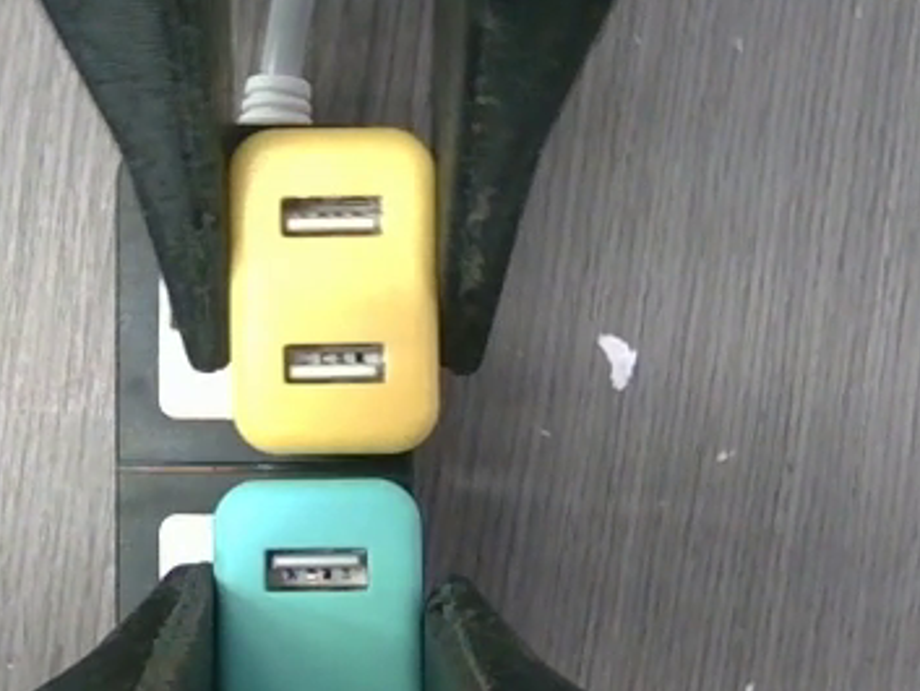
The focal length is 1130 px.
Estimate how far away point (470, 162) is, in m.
0.123
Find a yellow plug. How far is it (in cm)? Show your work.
Position in the image: (332, 186)
Edge pixels: (334, 129), (334, 452)
Apparent size = 452 - 129 = 323 px
True size ≈ 3.9 cm
Depth = focal length * true size / apparent size = 1130 * 3.9 / 323 = 13.6 cm
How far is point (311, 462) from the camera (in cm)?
15.3
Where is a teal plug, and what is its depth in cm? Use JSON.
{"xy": [316, 538], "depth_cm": 13.6}
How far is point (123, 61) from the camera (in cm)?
11.1
